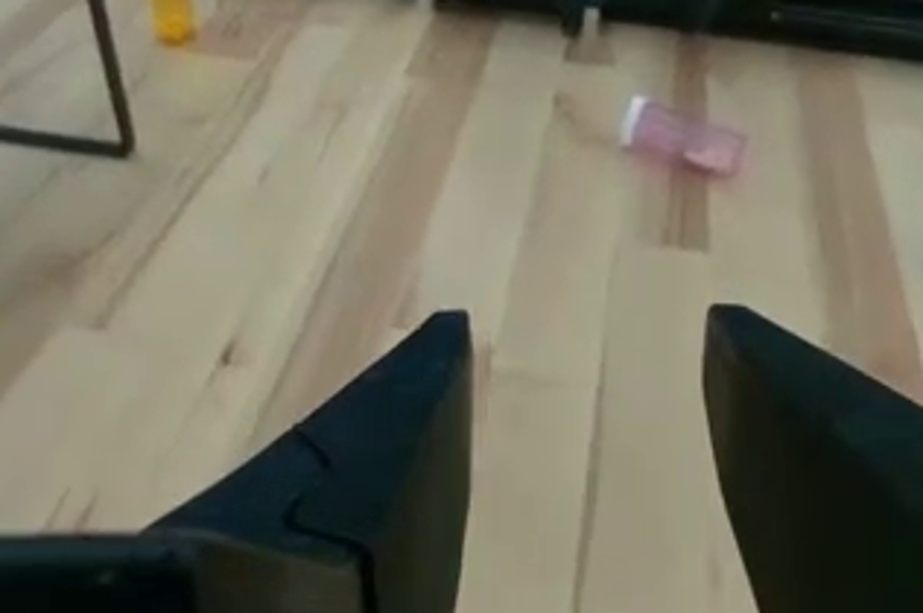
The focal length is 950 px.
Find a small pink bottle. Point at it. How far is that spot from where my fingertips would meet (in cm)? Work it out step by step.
Where the fingertips would meet: at (588, 352), depth ~ 11.0 cm
Small pink bottle: at (682, 138), depth ~ 49.4 cm
Ahead = object depth - fingertip depth = 49.4 - 11.0 = 38.4 cm
Right of the fingertips ~ 8.5 cm
Down from the fingertips ~ -4.4 cm
Total distance = sqrt(ahead**2 + right**2 + down**2) = sqrt(38.4**2 + 8.5**2 + (-4.4)**2) = 39.6 cm
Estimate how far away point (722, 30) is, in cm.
61.4
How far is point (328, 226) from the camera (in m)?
0.44
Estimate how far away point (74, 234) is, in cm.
42.3
